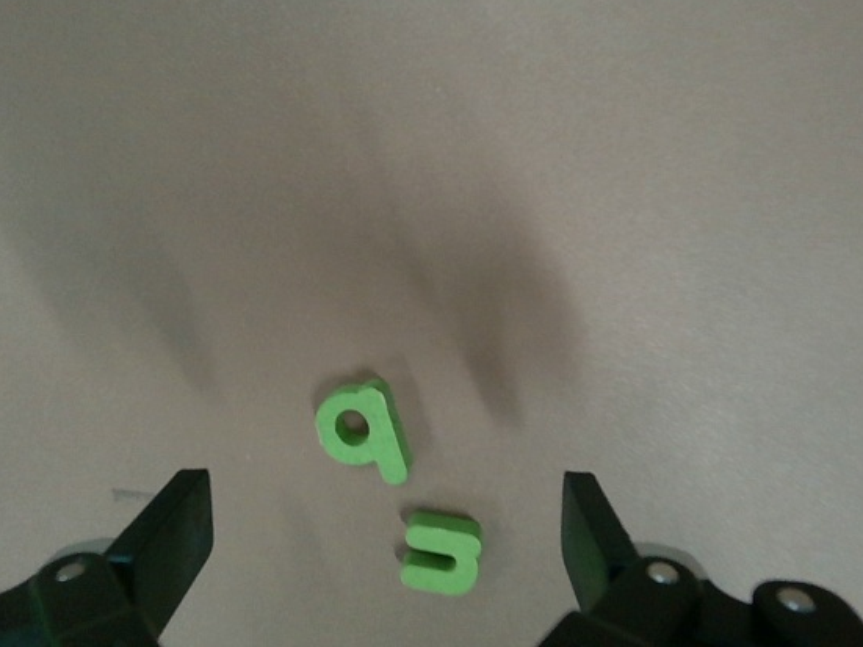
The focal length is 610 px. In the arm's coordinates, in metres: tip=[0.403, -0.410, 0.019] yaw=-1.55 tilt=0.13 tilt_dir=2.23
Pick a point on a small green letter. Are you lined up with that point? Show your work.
Small green letter: at (379, 444)
Spot straight below the gripper: (397, 473)
Error right in the picture ≈ -0.005 m
Error up in the picture ≈ 0.010 m
Picture right, in the arm's axes = (cos(yaw), sin(yaw)) = (cos(-1.55), sin(-1.55)) = (0.021, -1.000)
Picture up, in the arm's axes = (-sin(yaw), cos(yaw)) = (1.000, 0.021)
Move = error right × picture right + error up × picture up = -0.005 × (0.021, -1.000) + 0.010 × (1.000, 0.021) = (0.010, 0.005) m
New position = tip + move = (0.403, -0.410) + (0.010, 0.005) = (0.413, -0.405) m
Length of the move = √(0.010² + 0.005²) = 0.011 m
Lined up (within 0.02 m)? 0.011 < 0.02, so yes
